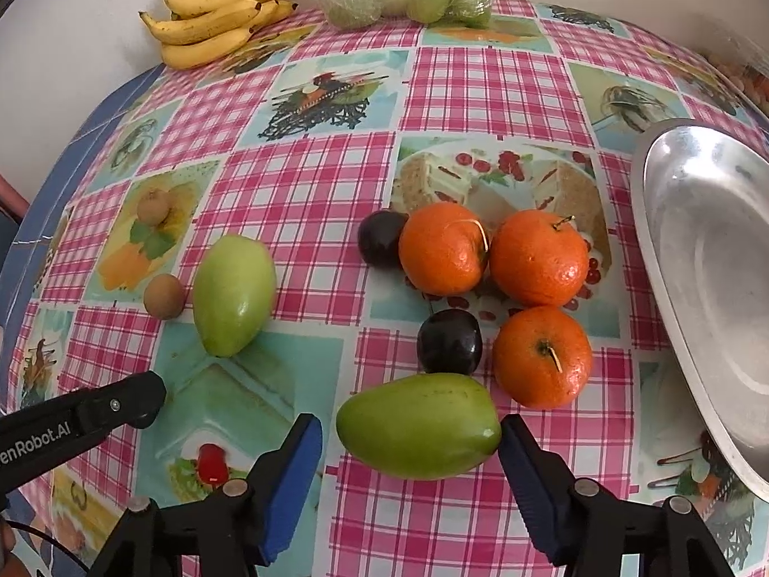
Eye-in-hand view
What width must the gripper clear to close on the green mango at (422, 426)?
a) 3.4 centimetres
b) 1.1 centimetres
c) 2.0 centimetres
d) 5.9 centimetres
a) 3.4 centimetres

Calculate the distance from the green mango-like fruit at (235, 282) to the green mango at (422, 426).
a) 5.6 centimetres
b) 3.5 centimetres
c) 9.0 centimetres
c) 9.0 centimetres

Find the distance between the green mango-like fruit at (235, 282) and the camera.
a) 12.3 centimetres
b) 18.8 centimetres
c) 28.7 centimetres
a) 12.3 centimetres

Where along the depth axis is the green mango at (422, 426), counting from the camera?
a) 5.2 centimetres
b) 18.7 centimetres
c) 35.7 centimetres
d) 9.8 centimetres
d) 9.8 centimetres

